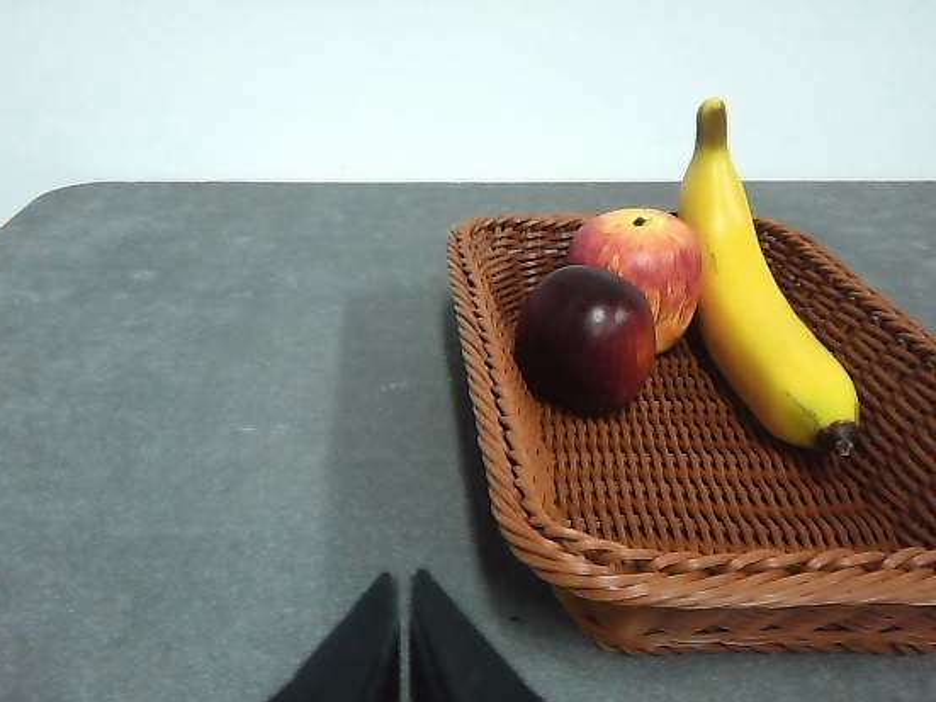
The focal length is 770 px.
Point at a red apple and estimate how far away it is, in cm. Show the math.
Location: (639, 262)
Endpoints: (602, 214), (693, 311)
Apparent span = √((693 - 602)² + (311 - 214)²) = 133 px
Real span ≈ 6.6 cm
Depth = focal length × real span / apparent span = 770 × 6.6 / 133 = 38.2 cm
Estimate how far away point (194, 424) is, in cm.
36.9
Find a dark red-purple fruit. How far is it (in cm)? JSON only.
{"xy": [583, 337], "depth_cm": 33.2}
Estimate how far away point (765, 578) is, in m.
0.207
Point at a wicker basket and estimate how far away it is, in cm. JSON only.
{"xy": [648, 563], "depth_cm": 20.8}
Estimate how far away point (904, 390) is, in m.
0.316
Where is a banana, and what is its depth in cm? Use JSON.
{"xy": [749, 298], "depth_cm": 37.1}
